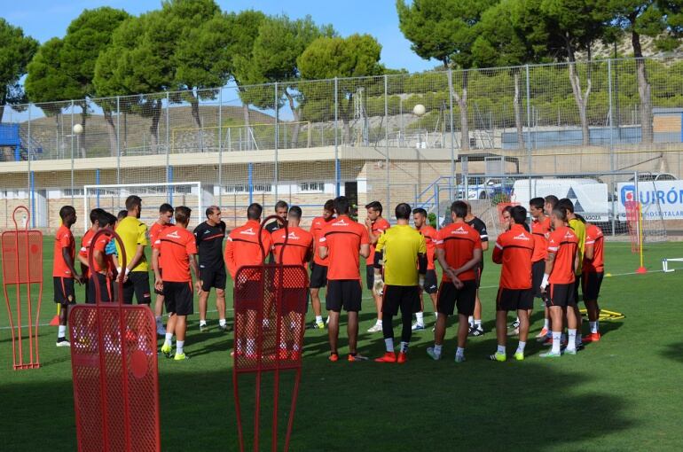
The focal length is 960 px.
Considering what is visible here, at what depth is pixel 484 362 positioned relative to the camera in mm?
11188

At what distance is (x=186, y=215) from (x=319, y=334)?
9.47 ft

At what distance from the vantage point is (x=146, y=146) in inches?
1752

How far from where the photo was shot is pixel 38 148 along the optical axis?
158ft

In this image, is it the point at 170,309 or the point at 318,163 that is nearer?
the point at 170,309

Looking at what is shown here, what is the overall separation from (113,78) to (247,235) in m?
50.7

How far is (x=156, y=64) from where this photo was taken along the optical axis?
196 ft

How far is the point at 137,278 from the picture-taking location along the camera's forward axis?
12.5 m

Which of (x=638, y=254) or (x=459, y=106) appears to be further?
(x=459, y=106)

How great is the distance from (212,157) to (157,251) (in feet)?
100

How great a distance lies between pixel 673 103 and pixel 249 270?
109 ft

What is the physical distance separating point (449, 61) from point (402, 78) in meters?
21.0

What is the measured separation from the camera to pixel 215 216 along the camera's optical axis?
1363 centimetres

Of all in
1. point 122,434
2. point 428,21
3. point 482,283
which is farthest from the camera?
point 428,21

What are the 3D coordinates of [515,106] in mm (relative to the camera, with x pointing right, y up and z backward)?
(6400, 4380, -35125)

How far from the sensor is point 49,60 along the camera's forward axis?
66812 mm

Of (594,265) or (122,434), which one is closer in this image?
(122,434)

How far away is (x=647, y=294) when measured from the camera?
17344 millimetres

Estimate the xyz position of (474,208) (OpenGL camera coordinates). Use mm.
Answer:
(5076, 658, -36375)

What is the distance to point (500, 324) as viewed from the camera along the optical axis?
11180 millimetres

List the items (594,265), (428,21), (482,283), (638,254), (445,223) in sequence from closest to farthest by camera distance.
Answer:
1. (594,265)
2. (482,283)
3. (638,254)
4. (445,223)
5. (428,21)

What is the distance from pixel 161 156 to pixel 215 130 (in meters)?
3.36

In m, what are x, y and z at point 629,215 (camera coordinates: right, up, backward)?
(9.73, 0.34, -32.34)
